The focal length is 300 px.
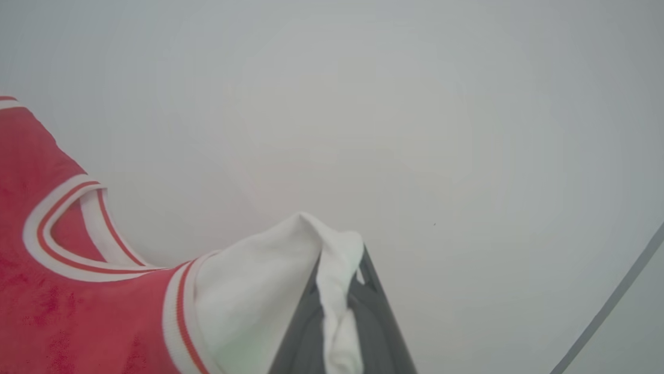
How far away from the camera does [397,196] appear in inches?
15.37

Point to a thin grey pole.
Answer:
(625, 280)

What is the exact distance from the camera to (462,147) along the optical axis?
375 millimetres

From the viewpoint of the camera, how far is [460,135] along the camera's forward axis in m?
0.374

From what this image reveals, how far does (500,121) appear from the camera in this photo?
0.368 metres
